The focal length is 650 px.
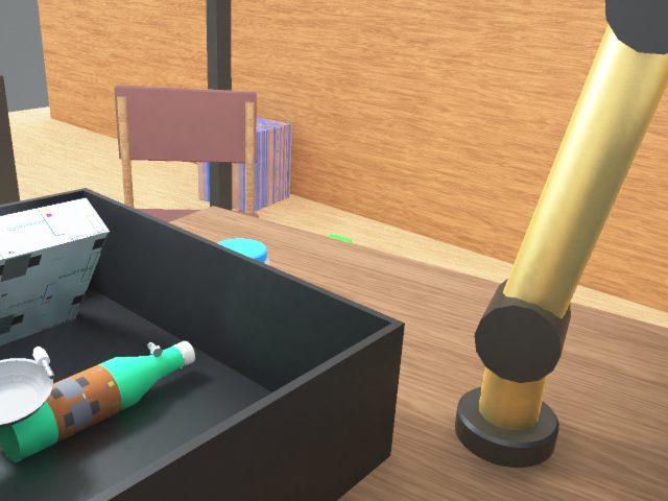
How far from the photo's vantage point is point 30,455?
706mm

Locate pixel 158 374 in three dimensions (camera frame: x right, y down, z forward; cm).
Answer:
(-21.3, 15.0, 80.2)

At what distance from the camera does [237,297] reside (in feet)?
2.717

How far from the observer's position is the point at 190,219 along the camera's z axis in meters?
1.403

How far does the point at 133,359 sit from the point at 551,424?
1.629 ft

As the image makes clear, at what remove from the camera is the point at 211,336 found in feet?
2.914

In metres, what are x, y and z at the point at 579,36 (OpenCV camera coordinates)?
(0.993, -0.867, 2.601)

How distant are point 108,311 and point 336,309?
45.2 centimetres

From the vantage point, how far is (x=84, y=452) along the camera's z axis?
2.343 feet

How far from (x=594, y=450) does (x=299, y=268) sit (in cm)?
60.9

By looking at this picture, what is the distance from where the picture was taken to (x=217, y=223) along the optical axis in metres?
1.389

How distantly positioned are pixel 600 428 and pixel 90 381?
60.9cm

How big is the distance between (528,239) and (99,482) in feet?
1.652

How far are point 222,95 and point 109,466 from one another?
1.494 m

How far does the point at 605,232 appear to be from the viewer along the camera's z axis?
8.999 ft

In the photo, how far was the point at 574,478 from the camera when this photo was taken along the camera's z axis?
0.712m

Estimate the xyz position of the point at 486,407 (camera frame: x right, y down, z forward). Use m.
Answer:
(0.175, 0.180, 0.742)

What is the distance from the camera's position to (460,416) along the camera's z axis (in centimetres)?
75.5
